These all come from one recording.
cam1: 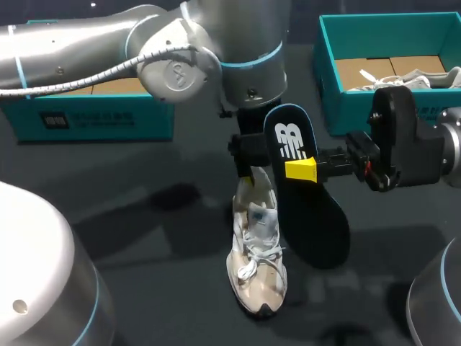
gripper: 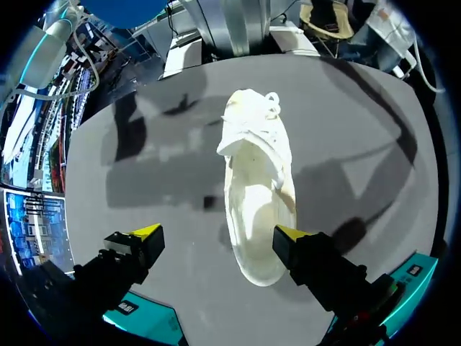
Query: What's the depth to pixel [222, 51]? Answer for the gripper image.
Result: about 0.568 m
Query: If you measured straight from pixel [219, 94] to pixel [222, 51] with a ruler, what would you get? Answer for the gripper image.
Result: about 0.499 m
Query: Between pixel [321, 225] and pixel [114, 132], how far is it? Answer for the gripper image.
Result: about 0.560 m
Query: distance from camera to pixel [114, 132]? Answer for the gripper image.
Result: about 0.353 m
